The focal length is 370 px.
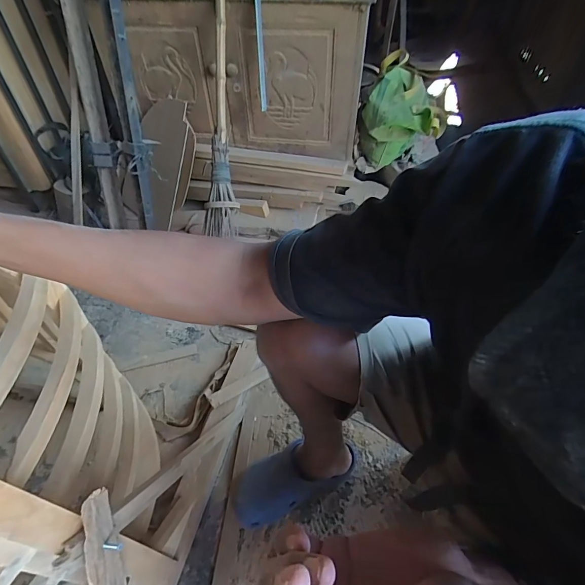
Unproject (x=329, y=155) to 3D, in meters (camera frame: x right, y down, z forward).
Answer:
(0.127, -0.468, 1.251)

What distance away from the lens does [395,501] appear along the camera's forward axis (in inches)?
28.65

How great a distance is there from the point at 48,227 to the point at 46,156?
123.8cm

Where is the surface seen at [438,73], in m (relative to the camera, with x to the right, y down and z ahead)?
(0.883, -1.326, 2.223)

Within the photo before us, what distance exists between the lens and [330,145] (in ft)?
4.055

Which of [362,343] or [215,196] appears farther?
[215,196]

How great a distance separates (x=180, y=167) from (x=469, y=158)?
1.115m

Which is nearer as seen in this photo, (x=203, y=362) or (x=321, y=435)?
(x=321, y=435)

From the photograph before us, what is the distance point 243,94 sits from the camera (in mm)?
1157

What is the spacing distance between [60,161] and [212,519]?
1.254m

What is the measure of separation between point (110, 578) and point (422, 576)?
1.287ft

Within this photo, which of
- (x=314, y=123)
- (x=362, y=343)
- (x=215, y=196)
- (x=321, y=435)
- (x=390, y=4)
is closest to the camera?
(x=362, y=343)

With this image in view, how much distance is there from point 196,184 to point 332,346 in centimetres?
107.8

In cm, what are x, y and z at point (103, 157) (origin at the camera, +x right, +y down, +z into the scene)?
(-57.9, -41.4, 112.5)

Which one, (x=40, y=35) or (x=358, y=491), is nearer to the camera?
(x=358, y=491)

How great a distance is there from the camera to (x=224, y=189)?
1085 millimetres

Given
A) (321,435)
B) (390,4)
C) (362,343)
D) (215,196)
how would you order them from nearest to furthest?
(362,343) → (321,435) → (215,196) → (390,4)

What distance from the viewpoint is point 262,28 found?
3.311 ft

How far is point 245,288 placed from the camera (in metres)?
0.353

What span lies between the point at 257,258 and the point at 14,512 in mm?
313

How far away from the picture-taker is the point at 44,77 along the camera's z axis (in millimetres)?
1228

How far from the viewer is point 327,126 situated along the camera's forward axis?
1.193 metres

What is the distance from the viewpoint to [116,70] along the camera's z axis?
3.356ft
